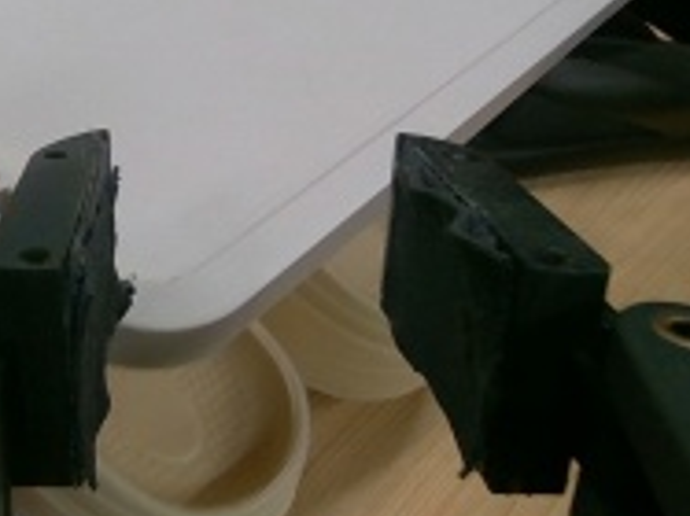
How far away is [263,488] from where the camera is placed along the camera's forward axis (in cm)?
22.7

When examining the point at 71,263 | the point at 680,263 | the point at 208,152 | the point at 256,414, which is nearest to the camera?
the point at 71,263

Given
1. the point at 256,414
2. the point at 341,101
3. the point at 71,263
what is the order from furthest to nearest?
the point at 256,414 → the point at 341,101 → the point at 71,263

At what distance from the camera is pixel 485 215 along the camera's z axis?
86 millimetres

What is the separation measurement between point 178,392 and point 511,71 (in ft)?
0.460

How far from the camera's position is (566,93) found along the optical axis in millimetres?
432

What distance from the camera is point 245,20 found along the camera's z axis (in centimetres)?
17.7

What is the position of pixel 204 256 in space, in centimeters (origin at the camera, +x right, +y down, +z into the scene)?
(-2.3, 0.0, 13.2)

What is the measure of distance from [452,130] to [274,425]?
0.374 ft

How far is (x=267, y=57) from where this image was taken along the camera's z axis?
6.74 inches

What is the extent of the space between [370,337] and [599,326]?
0.205m

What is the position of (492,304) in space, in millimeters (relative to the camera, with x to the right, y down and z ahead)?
(14, 4, 82)

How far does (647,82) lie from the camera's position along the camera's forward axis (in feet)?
1.476

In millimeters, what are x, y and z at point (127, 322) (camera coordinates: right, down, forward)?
(-32, 10, 114)

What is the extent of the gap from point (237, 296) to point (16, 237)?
57 millimetres

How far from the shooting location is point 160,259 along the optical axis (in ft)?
0.422

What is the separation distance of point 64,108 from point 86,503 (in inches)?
4.74

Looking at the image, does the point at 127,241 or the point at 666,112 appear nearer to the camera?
the point at 127,241

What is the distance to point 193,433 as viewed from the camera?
250mm

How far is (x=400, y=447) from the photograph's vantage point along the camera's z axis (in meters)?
0.329

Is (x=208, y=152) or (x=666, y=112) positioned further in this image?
(x=666, y=112)

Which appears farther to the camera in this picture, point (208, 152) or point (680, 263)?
point (680, 263)

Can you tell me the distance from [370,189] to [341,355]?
0.145m
